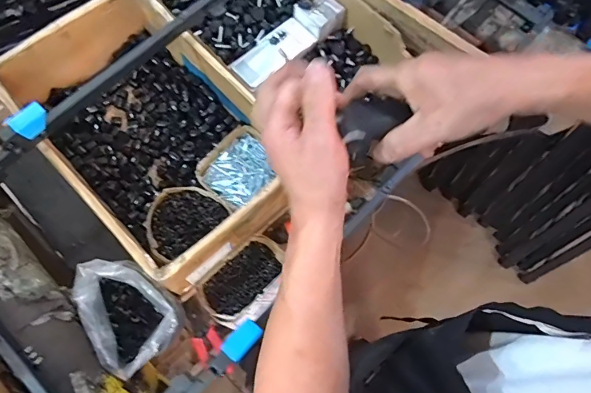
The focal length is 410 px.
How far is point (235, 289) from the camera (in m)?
0.752
